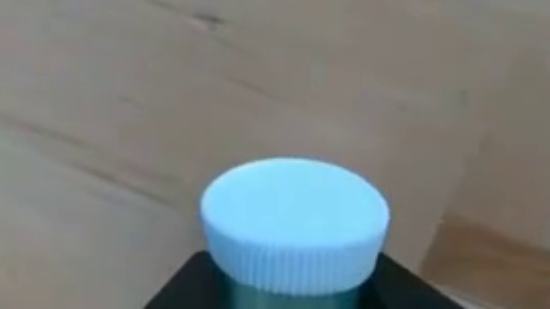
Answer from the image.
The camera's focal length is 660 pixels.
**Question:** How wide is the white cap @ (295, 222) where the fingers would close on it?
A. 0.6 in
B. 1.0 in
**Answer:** B

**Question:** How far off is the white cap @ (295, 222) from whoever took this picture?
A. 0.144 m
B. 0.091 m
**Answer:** B

